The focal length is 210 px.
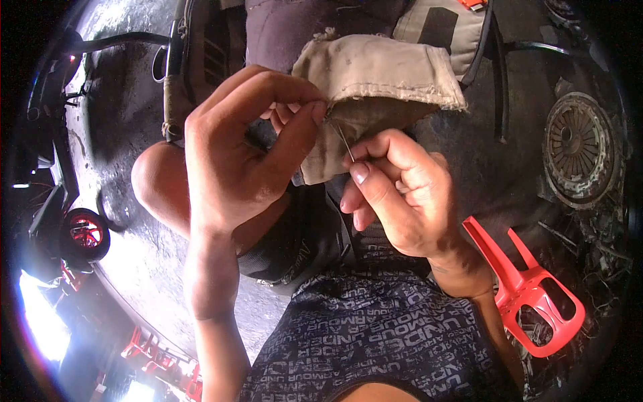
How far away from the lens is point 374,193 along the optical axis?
0.140 m

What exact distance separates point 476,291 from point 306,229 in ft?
0.984

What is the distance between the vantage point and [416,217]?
0.134 meters

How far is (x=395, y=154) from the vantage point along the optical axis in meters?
0.135

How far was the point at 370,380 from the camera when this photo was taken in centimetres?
14.3

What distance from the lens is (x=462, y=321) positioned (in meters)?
0.178

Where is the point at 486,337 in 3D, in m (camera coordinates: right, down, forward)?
(0.194, 0.158, 0.150)

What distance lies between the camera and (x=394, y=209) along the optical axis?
0.445 ft

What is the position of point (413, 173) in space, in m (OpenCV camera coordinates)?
(0.061, -0.023, 0.132)

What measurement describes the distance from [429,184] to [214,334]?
304 millimetres

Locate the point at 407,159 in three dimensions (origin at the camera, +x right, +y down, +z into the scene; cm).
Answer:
(5.6, -3.2, 13.1)

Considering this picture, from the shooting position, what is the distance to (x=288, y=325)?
0.831 ft

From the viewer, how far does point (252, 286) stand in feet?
3.306

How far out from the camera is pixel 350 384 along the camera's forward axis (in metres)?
0.142
